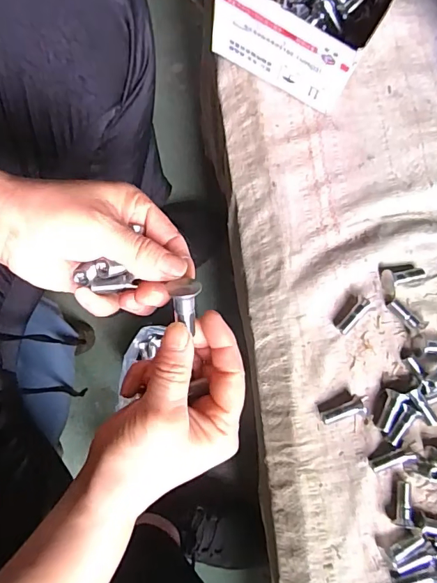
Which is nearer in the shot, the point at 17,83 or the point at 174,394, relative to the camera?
the point at 174,394

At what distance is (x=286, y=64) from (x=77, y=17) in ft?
0.574

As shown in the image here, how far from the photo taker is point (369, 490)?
362 millimetres

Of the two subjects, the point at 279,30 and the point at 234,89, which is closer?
the point at 279,30

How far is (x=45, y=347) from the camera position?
506mm

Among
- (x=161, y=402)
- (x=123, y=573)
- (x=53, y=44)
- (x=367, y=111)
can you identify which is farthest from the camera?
(x=367, y=111)

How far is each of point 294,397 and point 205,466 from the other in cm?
15.0

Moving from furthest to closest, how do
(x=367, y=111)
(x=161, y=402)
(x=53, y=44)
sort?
(x=367, y=111)
(x=53, y=44)
(x=161, y=402)

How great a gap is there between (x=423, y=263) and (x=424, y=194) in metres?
0.065

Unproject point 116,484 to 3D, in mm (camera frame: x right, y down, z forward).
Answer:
(-54, 102, 221)

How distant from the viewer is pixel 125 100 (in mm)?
405

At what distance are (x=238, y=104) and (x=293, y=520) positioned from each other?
0.385m

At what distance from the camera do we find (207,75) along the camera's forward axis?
2.098 ft

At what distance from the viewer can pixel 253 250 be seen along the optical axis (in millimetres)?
413

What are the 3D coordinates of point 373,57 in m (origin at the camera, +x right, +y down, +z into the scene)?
(0.150, -0.226, 0.448)

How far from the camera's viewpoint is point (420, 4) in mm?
459

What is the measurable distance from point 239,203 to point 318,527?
0.971ft

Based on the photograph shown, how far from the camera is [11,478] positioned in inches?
14.23

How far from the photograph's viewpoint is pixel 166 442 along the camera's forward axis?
0.743 feet

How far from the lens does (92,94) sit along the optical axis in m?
0.372

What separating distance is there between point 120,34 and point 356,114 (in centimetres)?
22.3

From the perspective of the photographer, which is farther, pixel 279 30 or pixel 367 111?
pixel 367 111

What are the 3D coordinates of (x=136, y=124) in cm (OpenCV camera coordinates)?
(-7.9, -15.8, 42.9)
